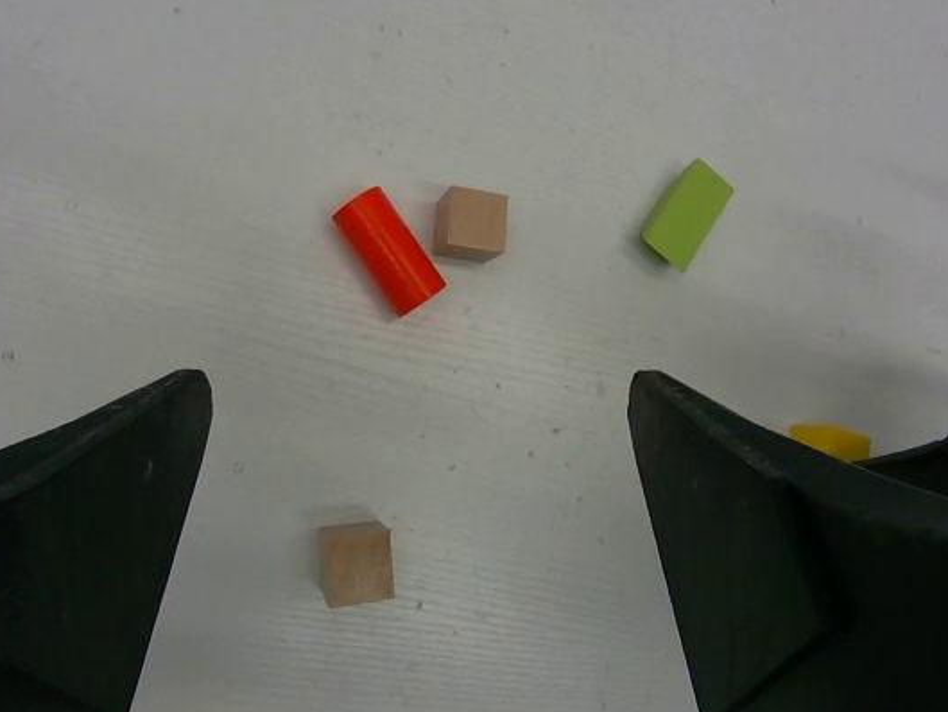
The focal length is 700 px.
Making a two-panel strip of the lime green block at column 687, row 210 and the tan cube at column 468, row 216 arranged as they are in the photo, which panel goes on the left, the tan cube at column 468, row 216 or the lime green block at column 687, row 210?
the tan cube

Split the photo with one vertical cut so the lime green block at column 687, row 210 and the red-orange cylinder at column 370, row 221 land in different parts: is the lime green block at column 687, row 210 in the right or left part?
right

